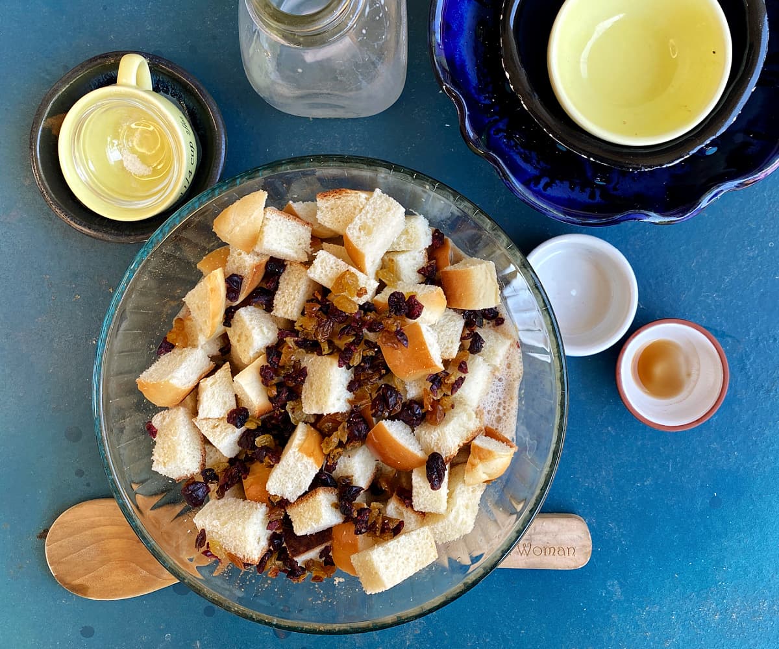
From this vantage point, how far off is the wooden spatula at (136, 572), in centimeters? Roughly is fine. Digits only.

54

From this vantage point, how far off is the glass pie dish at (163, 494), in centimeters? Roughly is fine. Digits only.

49

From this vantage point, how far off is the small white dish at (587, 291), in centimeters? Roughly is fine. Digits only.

53

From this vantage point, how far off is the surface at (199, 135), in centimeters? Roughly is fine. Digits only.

52

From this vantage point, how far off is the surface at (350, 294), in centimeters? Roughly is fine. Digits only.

43

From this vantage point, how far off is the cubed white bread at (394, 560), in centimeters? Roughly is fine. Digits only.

44

